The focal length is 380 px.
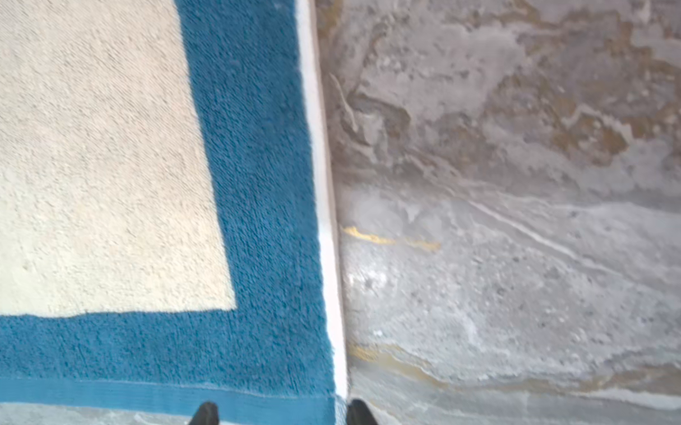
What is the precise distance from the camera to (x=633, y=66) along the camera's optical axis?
0.143 meters

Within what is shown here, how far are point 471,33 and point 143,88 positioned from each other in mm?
126

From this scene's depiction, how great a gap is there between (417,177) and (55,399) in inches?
8.86

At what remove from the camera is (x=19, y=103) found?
14.4cm

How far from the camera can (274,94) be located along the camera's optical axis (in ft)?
0.470

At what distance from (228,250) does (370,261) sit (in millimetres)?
62

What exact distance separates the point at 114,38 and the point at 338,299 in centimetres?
13.8

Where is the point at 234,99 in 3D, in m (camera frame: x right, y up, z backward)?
(-0.043, 0.042, -0.143)

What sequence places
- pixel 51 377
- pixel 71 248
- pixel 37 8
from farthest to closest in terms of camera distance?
pixel 51 377 > pixel 71 248 > pixel 37 8

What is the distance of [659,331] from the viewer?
17.1 cm

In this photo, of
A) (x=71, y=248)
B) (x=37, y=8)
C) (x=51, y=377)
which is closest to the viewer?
(x=37, y=8)

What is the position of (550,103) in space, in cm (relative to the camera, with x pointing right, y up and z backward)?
(7.3, 3.6, -14.7)

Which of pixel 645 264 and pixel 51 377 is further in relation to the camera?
pixel 51 377

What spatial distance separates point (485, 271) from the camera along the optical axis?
167 mm

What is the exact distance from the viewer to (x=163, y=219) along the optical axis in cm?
15.9

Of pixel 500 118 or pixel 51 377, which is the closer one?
pixel 500 118

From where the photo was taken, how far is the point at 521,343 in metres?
0.176

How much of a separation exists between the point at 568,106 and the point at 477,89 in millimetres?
31

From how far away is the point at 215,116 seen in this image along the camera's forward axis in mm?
145

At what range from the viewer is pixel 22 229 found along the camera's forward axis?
0.158 meters

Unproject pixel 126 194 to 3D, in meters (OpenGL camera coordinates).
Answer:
(-0.096, 0.008, -0.156)

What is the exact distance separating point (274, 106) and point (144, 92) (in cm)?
5.4
